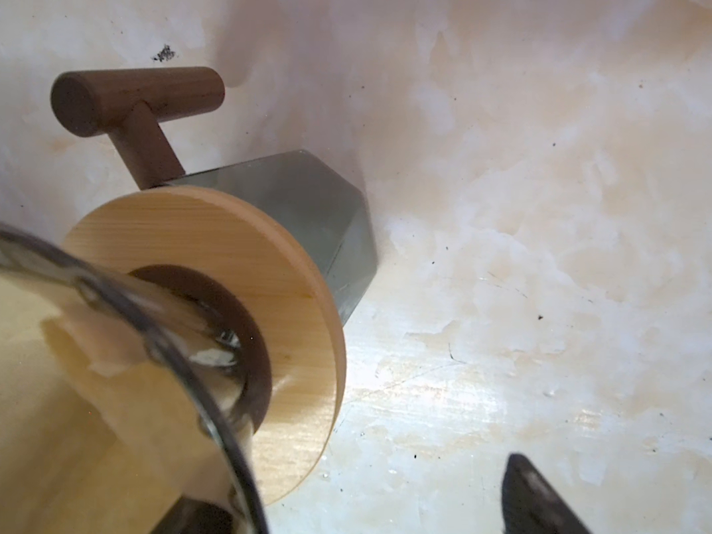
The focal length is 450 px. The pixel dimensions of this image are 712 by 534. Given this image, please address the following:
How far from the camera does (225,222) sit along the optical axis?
12.6 centimetres

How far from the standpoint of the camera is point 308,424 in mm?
137

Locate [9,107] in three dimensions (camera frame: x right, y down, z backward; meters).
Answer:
(-0.200, -0.087, -0.256)

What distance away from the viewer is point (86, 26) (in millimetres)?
232

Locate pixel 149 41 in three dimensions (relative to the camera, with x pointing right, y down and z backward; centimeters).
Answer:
(-10.7, -11.1, -22.7)

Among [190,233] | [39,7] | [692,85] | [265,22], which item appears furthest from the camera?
[39,7]

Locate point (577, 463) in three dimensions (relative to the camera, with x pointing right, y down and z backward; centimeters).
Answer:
(11.4, 9.4, -23.6)

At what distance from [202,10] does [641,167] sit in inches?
8.64

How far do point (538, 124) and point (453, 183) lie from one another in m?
0.045

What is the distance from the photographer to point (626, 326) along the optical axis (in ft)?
0.694

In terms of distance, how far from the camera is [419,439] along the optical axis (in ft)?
0.829

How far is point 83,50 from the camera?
0.236 metres

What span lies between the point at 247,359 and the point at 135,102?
0.096m

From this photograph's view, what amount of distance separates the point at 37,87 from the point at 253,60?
132mm

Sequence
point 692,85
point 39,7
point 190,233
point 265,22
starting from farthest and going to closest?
point 39,7
point 265,22
point 692,85
point 190,233

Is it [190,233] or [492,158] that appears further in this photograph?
[492,158]

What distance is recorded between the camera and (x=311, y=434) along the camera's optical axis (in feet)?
0.451

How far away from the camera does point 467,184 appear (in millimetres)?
210

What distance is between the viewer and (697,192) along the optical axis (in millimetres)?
189

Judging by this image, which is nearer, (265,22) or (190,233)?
(190,233)

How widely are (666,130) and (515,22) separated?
0.078 m

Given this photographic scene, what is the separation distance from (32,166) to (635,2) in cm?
32.2
